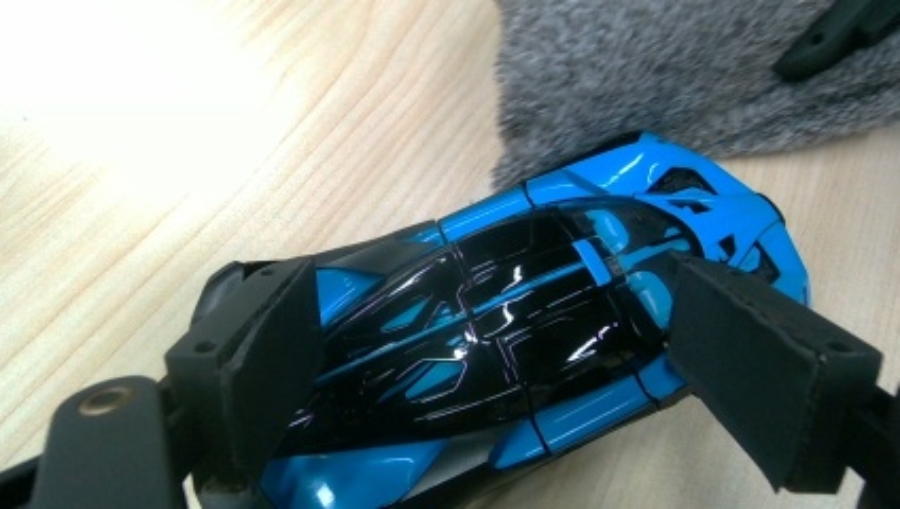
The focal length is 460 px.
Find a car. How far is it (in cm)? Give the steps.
Position in the image: (495, 310)
Endpoints: (466, 208), (562, 453)
Apparent size = √((562 − 466)² + (453 − 208)²) = 263 px
Physical size ≈ 5.4 cm
Distance = focal length × physical size ÷ apparent size = 460 × 5.4 ÷ 263 = 9.4 cm
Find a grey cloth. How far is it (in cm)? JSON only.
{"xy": [616, 66], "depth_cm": 12.8}
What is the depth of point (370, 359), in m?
0.086
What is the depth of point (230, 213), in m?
0.152
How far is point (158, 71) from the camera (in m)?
0.184
